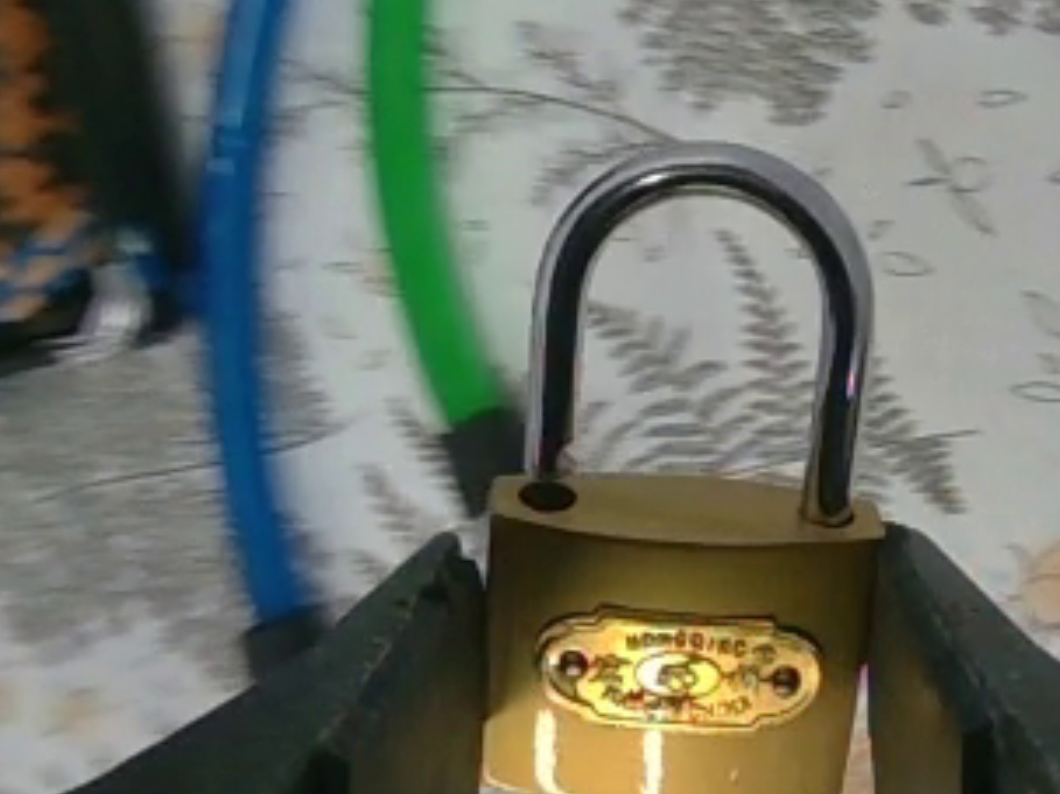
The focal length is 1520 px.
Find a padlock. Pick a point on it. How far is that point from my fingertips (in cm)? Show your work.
Where the fingertips would meet: pixel (677, 571), depth ≈ 14.9 cm
Padlock: pixel (676, 585), depth ≈ 13.9 cm
Forward = object depth − fingertip depth = 13.9 − 14.9 = -1.0 cm
Right of the fingertips ≈ 0.0 cm
Down from the fingertips ≈ 0.0 cm
Distance = √(forward² + right² + down²) = √((-1.0)² + 0.0² + 0.0²) = 1.0 cm
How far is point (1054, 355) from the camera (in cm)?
27.9
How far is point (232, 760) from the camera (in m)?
0.090
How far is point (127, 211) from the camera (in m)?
0.323
